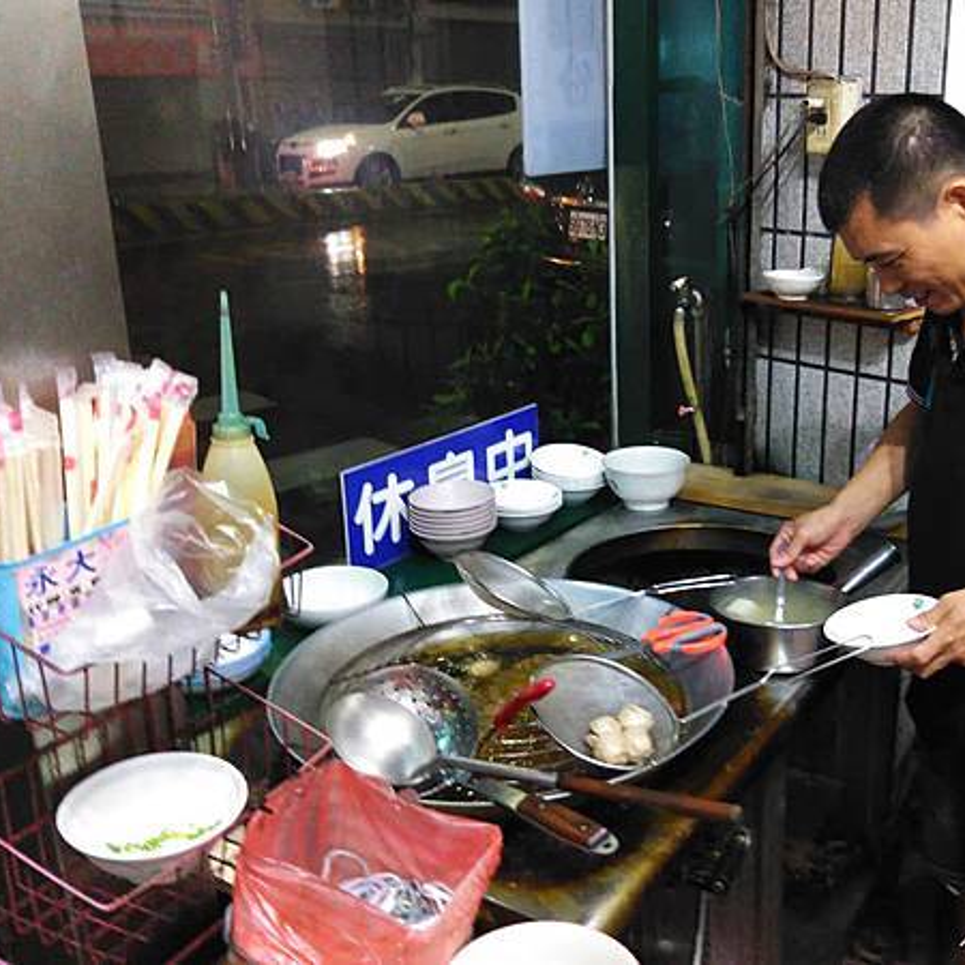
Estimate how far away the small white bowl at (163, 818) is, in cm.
132.2
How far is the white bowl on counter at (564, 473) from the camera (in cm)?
278.9
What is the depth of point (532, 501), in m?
2.604
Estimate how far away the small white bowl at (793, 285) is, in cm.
286.7
